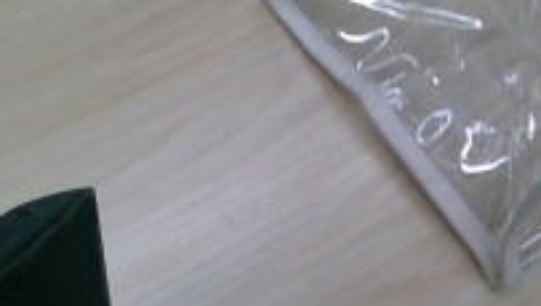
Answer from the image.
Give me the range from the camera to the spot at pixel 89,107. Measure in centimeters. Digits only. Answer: 28.8
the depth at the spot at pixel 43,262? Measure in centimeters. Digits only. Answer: 7.4
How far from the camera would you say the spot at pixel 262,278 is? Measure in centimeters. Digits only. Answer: 23.8
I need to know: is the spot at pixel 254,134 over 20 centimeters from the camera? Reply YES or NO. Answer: YES
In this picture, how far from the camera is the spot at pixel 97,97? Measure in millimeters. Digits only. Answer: 291
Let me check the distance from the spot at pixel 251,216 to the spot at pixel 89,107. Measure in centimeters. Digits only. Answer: 9.9
